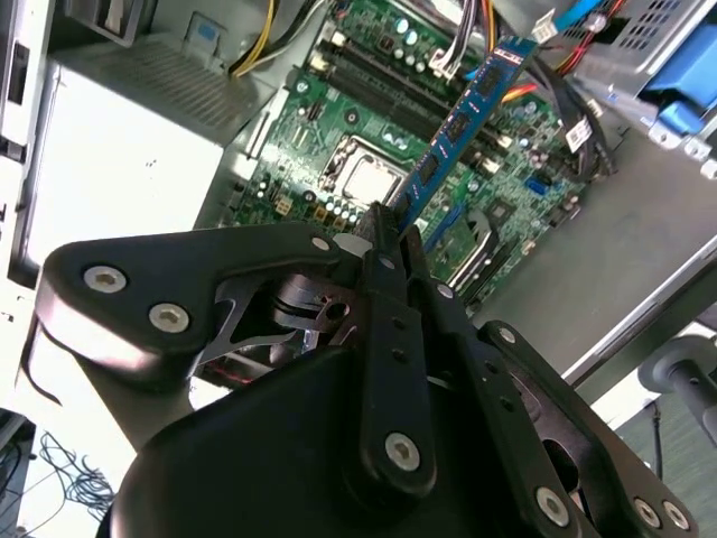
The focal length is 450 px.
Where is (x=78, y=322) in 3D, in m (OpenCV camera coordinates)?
(-0.044, 0.009, 0.069)

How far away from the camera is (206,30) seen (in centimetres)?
31.8

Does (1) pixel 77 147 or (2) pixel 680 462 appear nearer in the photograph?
(1) pixel 77 147

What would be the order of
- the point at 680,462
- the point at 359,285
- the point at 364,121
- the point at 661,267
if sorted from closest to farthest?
the point at 359,285
the point at 661,267
the point at 364,121
the point at 680,462

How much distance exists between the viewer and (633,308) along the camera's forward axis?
0.250 m

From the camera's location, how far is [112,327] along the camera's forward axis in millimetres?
68

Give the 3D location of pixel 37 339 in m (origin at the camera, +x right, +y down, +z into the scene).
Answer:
(-0.055, 0.013, 0.076)

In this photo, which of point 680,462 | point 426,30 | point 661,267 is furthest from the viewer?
point 680,462

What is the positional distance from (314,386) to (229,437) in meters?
0.020

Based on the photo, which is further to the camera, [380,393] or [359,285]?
[359,285]

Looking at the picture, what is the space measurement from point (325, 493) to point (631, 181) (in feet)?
1.130

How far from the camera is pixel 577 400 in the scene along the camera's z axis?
107 millimetres

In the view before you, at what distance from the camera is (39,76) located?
187 mm

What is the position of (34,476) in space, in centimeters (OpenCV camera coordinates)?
(-130.7, 85.5, 177.7)

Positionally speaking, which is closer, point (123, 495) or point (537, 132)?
point (123, 495)

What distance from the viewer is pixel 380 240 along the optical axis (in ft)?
0.481

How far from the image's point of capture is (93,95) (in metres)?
0.197

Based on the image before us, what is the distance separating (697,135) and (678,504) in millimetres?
182

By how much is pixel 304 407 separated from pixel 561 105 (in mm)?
261

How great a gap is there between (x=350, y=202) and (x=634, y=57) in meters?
0.216

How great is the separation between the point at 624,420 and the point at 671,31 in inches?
18.88

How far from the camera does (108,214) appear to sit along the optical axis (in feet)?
0.749

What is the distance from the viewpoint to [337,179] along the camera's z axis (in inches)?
14.16
